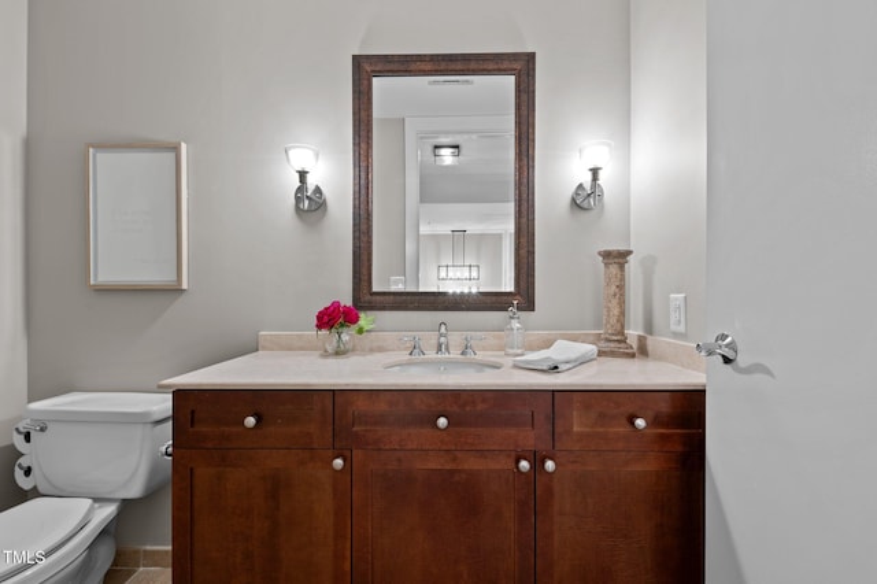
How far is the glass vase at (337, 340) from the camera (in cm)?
168.8
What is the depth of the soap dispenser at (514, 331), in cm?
170.6
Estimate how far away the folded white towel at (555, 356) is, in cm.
143.3
